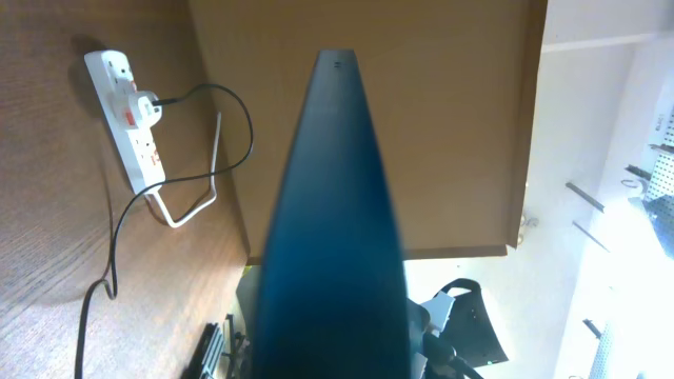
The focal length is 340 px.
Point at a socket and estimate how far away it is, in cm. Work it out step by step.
Position in the image: (130, 119)
Edge pixels: (110, 50), (159, 181)
Size in pixels = √((159 − 110)² + (181 − 50)²) = 140 px
True size ≈ 19.9 cm
Distance = focal length × true size ÷ size in pixels = 340 × 19.9 ÷ 140 = 48.3 cm
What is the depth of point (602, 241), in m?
2.51
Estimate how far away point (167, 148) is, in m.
0.63
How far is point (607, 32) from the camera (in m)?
1.90
